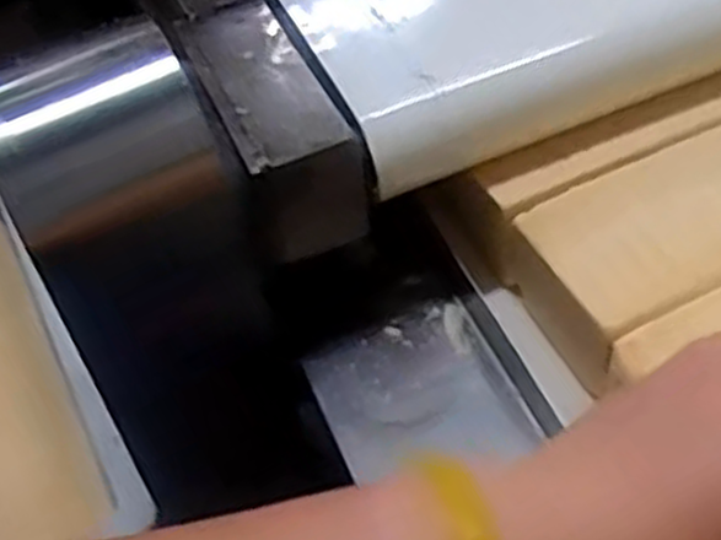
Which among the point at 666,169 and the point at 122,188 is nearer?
the point at 122,188

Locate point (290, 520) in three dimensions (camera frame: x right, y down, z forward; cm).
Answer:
(-2.1, 7.6, 31.0)

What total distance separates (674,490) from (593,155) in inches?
7.73

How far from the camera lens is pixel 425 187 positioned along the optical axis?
0.438 m

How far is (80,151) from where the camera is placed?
1.225 feet

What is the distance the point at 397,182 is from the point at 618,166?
10.6 cm

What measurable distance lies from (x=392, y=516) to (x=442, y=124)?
18.5 centimetres

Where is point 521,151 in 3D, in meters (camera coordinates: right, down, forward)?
(0.075, -0.055, 0.445)

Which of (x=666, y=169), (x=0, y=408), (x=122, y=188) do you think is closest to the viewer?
(x=122, y=188)

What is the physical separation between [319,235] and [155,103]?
0.095 m

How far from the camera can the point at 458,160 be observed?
1.432 feet

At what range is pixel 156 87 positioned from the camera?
380 millimetres

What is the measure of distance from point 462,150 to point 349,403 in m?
0.123

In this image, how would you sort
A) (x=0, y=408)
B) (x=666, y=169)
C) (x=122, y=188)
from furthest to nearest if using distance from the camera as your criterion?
(x=0, y=408), (x=666, y=169), (x=122, y=188)

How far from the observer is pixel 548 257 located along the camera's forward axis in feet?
1.350

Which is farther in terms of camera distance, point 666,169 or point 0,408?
point 0,408

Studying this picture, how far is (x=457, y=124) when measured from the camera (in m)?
0.430

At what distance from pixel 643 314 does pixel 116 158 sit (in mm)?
215

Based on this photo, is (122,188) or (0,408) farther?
(0,408)

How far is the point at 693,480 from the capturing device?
0.960 feet

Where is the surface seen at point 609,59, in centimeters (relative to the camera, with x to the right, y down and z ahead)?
(11.6, -9.8, 44.2)

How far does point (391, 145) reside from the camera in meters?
0.421

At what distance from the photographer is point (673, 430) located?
30.5 centimetres
